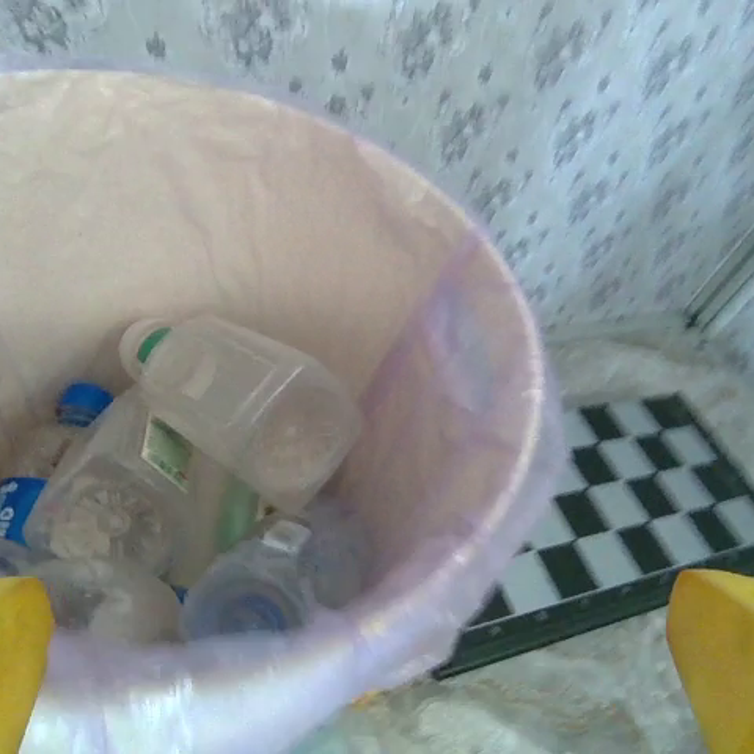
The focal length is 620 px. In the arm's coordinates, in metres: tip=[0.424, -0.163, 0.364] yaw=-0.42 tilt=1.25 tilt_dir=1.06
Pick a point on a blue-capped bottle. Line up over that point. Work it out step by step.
Blue-capped bottle: pixel (82, 401)
Where the gripper would land: (296, 708)
Offset right in the image ≈ -0.112 m
Offset up in the image ≈ 0.209 m
Image right, in the arm's axes = (cos(yaw), sin(yaw)) = (cos(-0.42), sin(-0.42)) = (0.913, -0.408)
Image up, in the arm's axes = (-sin(yaw), cos(yaw)) = (0.408, 0.913)
Move = offset right · image right + offset up · image up = -0.112 · (0.913, -0.408) + 0.209 · (0.408, 0.913) = (-0.017, 0.237) m
Goal = tip + move = (0.424, -0.163) + (-0.017, 0.237) = (0.407, 0.074) m
Distance to move = √((-0.017)² + 0.237²) = 0.238 m
Lined up before moving (within 0.02 m)? 0.238 ≥ 0.02, so no
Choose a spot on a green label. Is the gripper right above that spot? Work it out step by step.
Green label: pixel (167, 451)
Where the gripper would land: (296, 708)
Offset right in the image ≈ -0.048 m
Offset up in the image ≈ 0.131 m
Image right, in the arm's axes = (cos(yaw), sin(yaw)) = (cos(-0.42), sin(-0.42)) = (0.913, -0.408)
Image up, in the arm's axes = (-sin(yaw), cos(yaw)) = (0.408, 0.913)
Move = offset right · image right + offset up · image up = -0.048 · (0.913, -0.408) + 0.131 · (0.408, 0.913) = (0.010, 0.139) m
Goal = tip + move = (0.424, -0.163) + (0.010, 0.139) = (0.434, -0.024) m
Distance to move = √(0.010² + 0.139²) = 0.139 m
Lined up (within 0.02 m)? 0.139 ≥ 0.02, so no
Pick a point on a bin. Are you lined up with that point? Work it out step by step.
Bin: pixel (27, 208)
Where the gripper would land: (296, 708)
Offset right in the image ≈ -0.135 m
Offset up in the image ≈ 0.219 m
Image right, in the arm's axes = (cos(yaw), sin(yaw)) = (cos(-0.42), sin(-0.42)) = (0.913, -0.408)
Image up, in the arm's axes = (-sin(yaw), cos(yaw)) = (0.408, 0.913)
Move = offset right · image right + offset up · image up = -0.135 · (0.913, -0.408) + 0.219 · (0.408, 0.913) = (-0.034, 0.255) m
Goal = tip + move = (0.424, -0.163) + (-0.034, 0.255) = (0.390, 0.092) m
Distance to move = √((-0.034)² + 0.255²) = 0.257 m
Lined up (within 0.02 m)? 0.257 ≥ 0.02, so no
